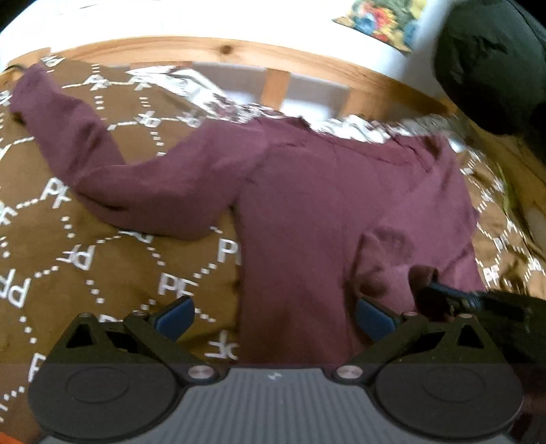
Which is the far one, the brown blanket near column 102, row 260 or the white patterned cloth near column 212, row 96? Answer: the white patterned cloth
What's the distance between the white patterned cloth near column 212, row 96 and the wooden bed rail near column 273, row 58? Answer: 5.3 inches
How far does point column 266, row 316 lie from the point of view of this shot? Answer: 7.8 inches
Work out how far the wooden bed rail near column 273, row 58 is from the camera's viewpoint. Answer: 15.2 inches
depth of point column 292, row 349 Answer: 7.2 inches
